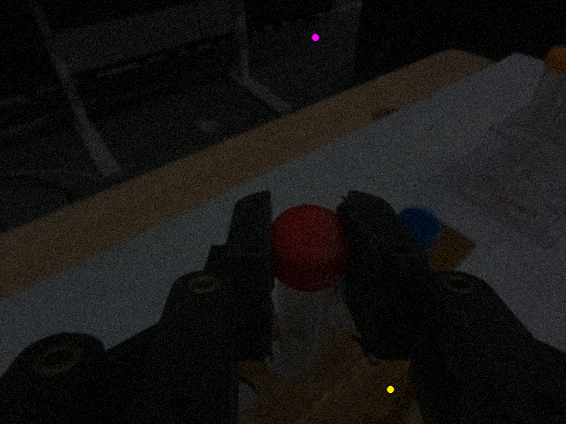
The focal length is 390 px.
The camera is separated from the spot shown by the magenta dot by 2246 mm.
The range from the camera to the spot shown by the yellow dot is 207 mm.
